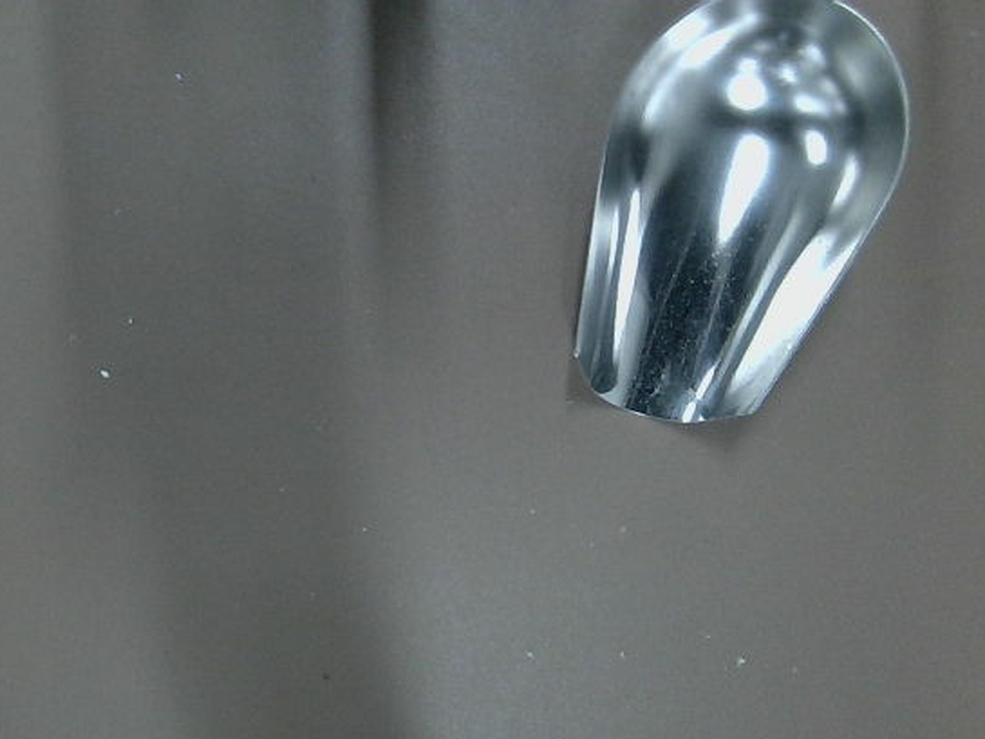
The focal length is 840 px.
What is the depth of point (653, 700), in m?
0.329
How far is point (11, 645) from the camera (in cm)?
33.8
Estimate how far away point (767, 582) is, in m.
0.324
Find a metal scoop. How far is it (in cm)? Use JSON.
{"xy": [741, 217], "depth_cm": 29.4}
